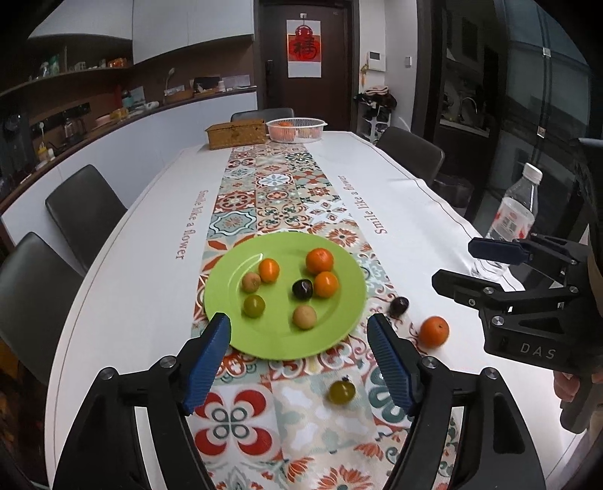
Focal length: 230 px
camera-nearest of pixel column 338, row 100 and pixel column 441, row 305 ... Pixel column 441, row 305
shallower of pixel column 308, row 396 and pixel column 224, row 222 ... Pixel column 308, row 396
depth reading for pixel column 457, row 94 ... 65.6 inches
measured depth of pixel column 288, row 127 ... 33.0 inches
pixel column 243, row 351 depth estimate ... 9.1 inches
